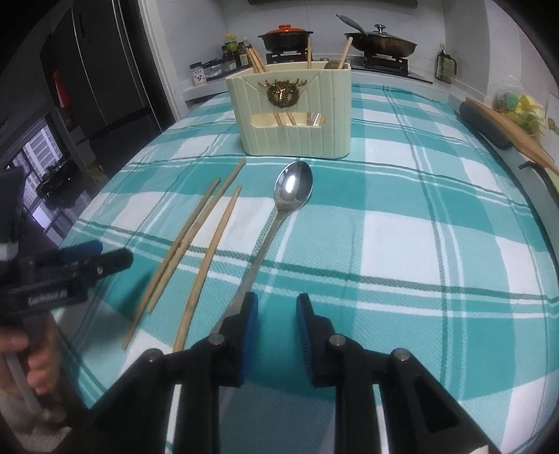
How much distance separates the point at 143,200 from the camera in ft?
0.91

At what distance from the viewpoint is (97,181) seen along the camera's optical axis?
1.42 metres

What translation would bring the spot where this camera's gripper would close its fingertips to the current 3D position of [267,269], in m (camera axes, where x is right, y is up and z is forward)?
(-0.008, 0.014, 0.047)

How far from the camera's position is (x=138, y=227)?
24.0cm

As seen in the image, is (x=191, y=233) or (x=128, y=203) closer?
(x=191, y=233)

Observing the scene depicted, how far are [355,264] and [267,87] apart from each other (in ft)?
0.71

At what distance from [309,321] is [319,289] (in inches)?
2.86

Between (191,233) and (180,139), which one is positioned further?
(180,139)

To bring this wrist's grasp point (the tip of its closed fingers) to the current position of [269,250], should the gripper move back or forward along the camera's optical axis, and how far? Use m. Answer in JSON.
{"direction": "forward", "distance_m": 0.058}

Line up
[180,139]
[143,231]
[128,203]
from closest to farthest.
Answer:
[143,231]
[128,203]
[180,139]

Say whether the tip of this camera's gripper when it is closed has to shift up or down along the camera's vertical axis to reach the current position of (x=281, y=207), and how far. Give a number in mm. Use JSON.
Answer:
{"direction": "up", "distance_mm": 71}

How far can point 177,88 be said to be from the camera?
64.5 cm

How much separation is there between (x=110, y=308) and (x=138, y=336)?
0.06 metres

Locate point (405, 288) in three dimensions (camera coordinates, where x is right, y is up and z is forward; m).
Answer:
(0.103, -0.037, 0.145)

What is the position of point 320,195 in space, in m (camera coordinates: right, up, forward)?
(0.048, 0.049, 0.223)

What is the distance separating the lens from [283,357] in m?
0.13

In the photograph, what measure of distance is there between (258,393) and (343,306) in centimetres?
8.7

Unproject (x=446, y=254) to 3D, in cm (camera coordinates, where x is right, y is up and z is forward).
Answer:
(16.0, -1.2, 15.4)

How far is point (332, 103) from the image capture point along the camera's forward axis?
8.00 inches

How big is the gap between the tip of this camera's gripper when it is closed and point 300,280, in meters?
0.04

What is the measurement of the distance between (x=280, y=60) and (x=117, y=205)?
2.862ft

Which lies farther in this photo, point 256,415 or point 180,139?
point 180,139

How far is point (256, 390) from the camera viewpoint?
0.12 meters

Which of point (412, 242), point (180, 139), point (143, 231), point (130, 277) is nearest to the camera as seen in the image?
point (412, 242)

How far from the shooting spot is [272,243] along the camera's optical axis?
0.19 m

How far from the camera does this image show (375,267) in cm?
16.1

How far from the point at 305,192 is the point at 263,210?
0.154 feet
